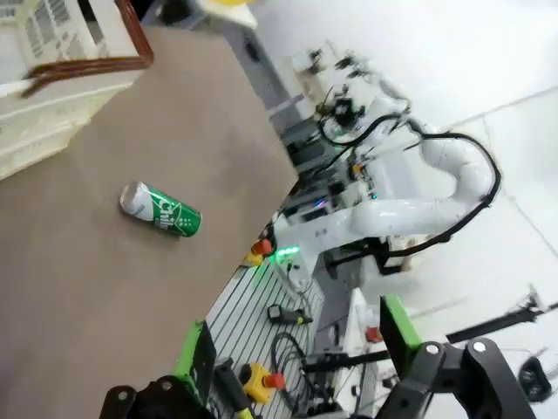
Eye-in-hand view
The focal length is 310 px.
Straight-line distance, the Shopping basket at (44, 121) to the green can at (160, 211), in cm? 25 cm
How do the spot at (468, 283) and the Shopping basket at (44, 121) compare, which is closer to the camera? The Shopping basket at (44, 121)
How far away from the viewer does the green can at (160, 211) sit, in cm? 45 cm
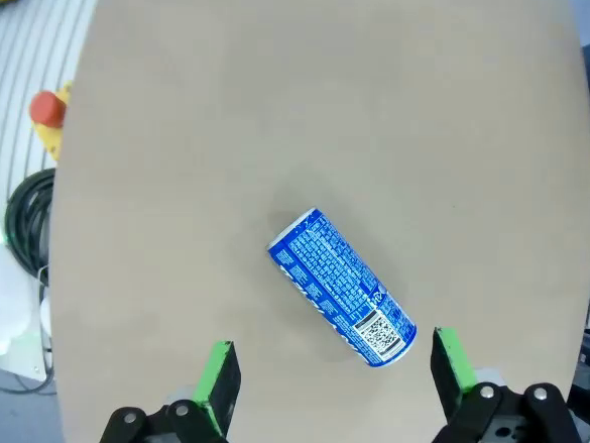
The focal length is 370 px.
Straight-line distance, the spot at (103, 23) to the spot at (205, 330), in cm? 30 cm
How do the spot at (201, 411) and the spot at (205, 330) compare, which is closer to the camera? The spot at (201, 411)
How far away from the viewer does the spot at (114, 51) sit, in cm? 28 cm
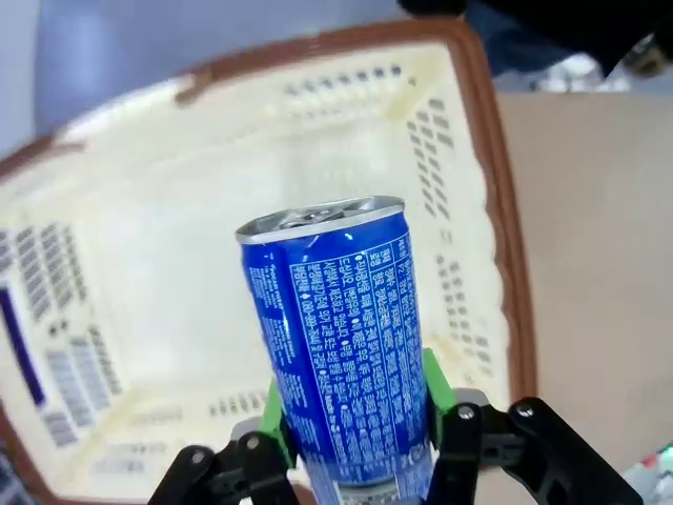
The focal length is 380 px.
Straight-line distance, the spot at (94, 273) to the blue can at (342, 337), in cm? 38 cm
How do the spot at (644, 135) and the blue can at (342, 337) compare, which is closer to the camera? The blue can at (342, 337)
How far away from the viewer does the spot at (291, 120) sit, in cm? 29 cm
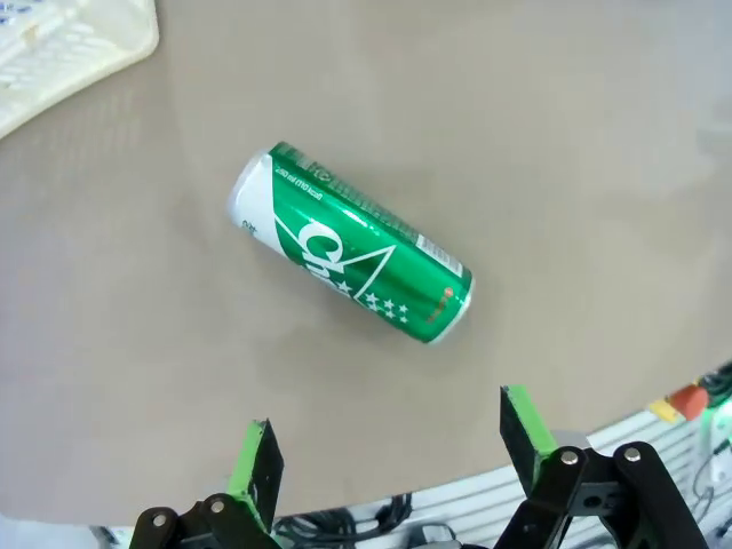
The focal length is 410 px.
Straight-line distance, the green can at (349, 244) to the spot at (85, 231), in cm? 20 cm
How do the green can at (349, 244) and the spot at (711, 271) compare, which is closer to the camera? The green can at (349, 244)
How far away from the viewer does the spot at (243, 153) sit, in cm? 25 cm
